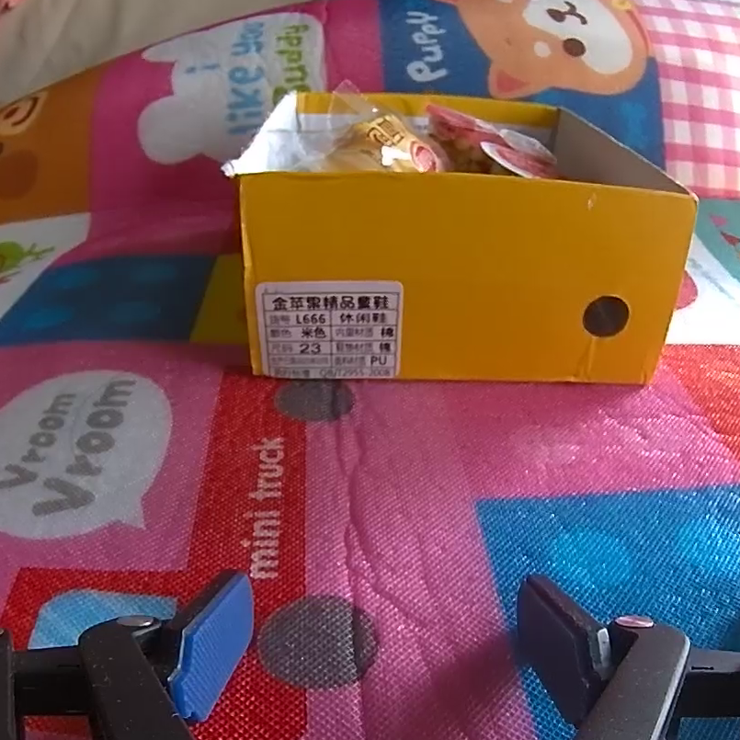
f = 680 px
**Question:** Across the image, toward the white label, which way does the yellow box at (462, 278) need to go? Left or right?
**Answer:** left

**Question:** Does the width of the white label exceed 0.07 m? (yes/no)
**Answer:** No

